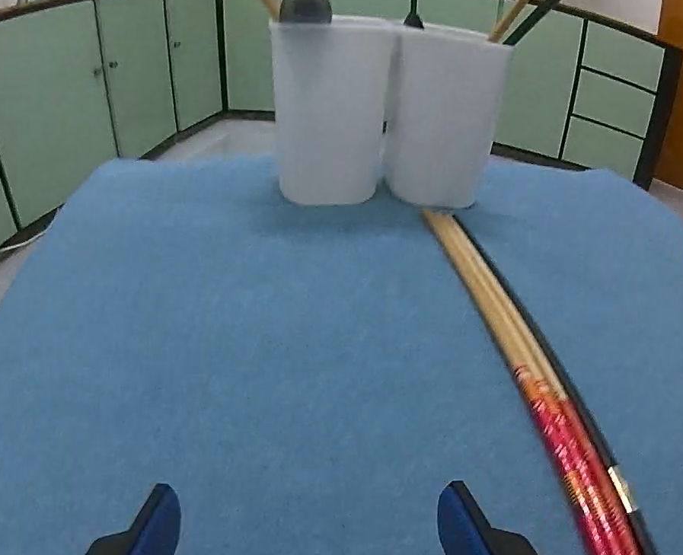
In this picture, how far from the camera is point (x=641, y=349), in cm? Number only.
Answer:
21.3
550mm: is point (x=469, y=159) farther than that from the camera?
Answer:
No
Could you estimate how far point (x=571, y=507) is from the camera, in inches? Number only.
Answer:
5.4
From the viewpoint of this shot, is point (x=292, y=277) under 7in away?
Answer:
No
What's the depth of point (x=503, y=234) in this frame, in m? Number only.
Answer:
0.298
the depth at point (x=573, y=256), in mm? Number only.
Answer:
284
